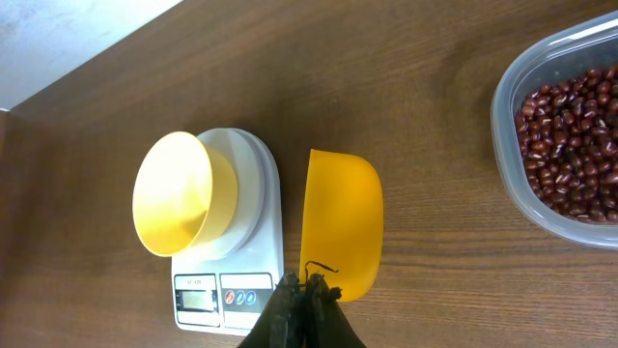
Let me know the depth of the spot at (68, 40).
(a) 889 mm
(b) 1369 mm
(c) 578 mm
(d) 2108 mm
c
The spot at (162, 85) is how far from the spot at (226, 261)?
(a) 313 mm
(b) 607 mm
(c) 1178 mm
a
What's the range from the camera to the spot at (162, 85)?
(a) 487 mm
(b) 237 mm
a
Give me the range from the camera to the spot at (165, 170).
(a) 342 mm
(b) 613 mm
a
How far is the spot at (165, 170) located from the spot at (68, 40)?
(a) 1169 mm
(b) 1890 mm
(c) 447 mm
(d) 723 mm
c
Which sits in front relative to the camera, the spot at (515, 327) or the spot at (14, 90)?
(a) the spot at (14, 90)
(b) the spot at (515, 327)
b
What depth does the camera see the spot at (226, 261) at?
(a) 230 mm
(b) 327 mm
b
